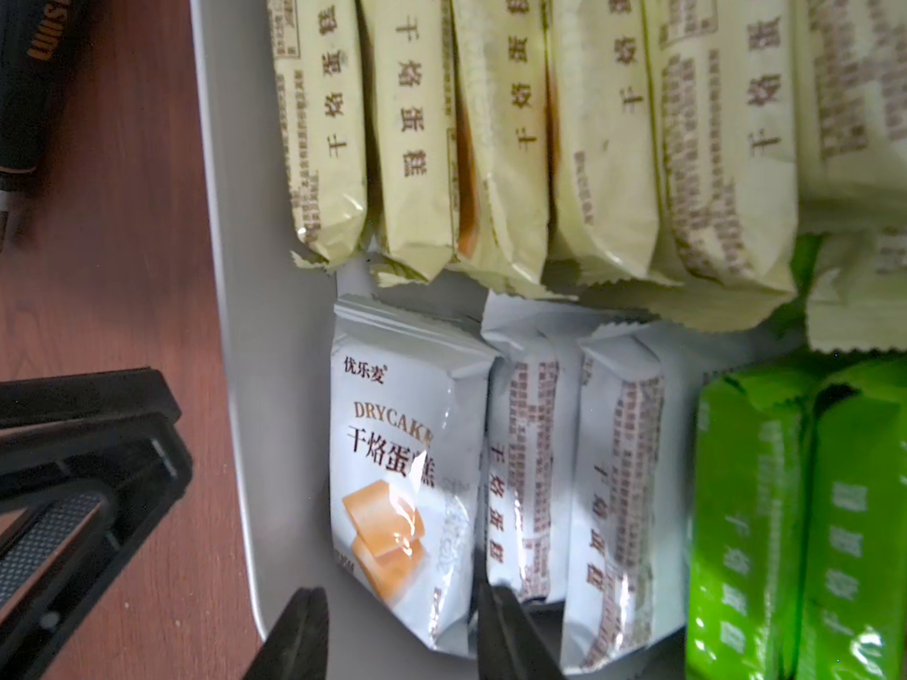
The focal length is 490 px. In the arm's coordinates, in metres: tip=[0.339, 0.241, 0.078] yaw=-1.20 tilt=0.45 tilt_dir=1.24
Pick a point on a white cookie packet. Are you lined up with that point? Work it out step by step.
White cookie packet: at (406, 474)
Going straight down, the gripper lands at: (452, 546)
Gap right in the picture ≈ -0.013 m
Gap up in the picture ≈ 0.015 m
Picture right, in the arm's axes = (cos(yaw), sin(yaw)) = (cos(-1.20), sin(-1.20)) = (0.362, -0.932)
Picture up, in the arm's axes = (-sin(yaw), cos(yaw)) = (0.932, 0.362)
Move = gap right × picture right + gap up × picture up = -0.013 × (0.362, -0.932) + 0.015 × (0.932, 0.362) = (0.009, 0.018) m
Goal = tip + move = (0.339, 0.241) + (0.009, 0.018) = (0.348, 0.259) m
Length of the move = √(0.009² + 0.018²) = 0.02012 m
Lined up (within 0.02 m)? 0.02012 ≥ 0.02, so no
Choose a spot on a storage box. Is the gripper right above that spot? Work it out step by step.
Storage box: at (250, 394)
Going straight down, the gripper lands at: (452, 546)
Gap right in the picture ≈ -0.050 m
Gap up in the picture ≈ 0.032 m
Picture right, in the arm's axes = (cos(yaw), sin(yaw)) = (cos(-1.20), sin(-1.20)) = (0.362, -0.932)
Picture up, in the arm's axes = (-sin(yaw), cos(yaw)) = (0.932, 0.362)
Move = gap right × picture right + gap up × picture up = -0.050 × (0.362, -0.932) + 0.032 × (0.932, 0.362) = (0.012, 0.058) m
Goal = tip + move = (0.339, 0.241) + (0.012, 0.058) = (0.351, 0.299) m
Length of the move = √(0.012² + 0.058²) = 0.059 m
Lined up (within 0.02 m)? 0.059 ≥ 0.02, so no
